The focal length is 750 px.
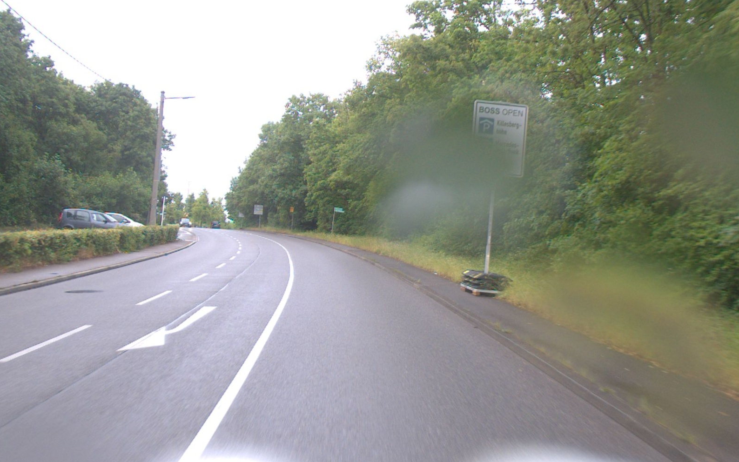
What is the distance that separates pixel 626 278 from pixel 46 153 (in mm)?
59903

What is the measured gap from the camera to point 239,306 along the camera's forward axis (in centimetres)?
1406

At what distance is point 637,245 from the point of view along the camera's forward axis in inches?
567

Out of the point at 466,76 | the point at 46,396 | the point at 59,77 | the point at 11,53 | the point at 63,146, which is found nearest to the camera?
the point at 46,396

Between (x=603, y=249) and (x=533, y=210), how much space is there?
5.08 meters

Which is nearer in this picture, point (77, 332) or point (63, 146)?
point (77, 332)

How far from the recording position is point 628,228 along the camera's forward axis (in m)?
14.5

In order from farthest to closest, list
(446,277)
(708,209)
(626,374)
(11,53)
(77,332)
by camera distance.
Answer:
(11,53)
(446,277)
(708,209)
(77,332)
(626,374)

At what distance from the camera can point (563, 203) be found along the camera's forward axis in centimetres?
2220

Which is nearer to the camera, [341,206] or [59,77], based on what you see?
[341,206]

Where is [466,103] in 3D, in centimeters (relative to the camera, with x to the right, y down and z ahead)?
(375, -468, 2879)

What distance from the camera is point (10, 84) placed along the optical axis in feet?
171

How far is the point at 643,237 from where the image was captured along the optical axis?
14808mm

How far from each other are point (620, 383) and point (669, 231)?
7.74 meters

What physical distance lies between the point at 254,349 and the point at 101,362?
71.5 inches

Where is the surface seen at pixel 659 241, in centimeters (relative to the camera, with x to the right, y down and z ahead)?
(534, 19, 1377)

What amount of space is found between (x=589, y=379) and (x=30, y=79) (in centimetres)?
6106

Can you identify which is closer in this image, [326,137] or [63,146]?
[63,146]

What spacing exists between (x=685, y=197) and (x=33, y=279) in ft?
48.7

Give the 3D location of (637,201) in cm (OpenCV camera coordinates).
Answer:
(544, -57, 1520)

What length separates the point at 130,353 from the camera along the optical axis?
29.0 ft

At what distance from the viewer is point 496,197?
2802 cm

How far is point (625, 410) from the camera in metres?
6.17
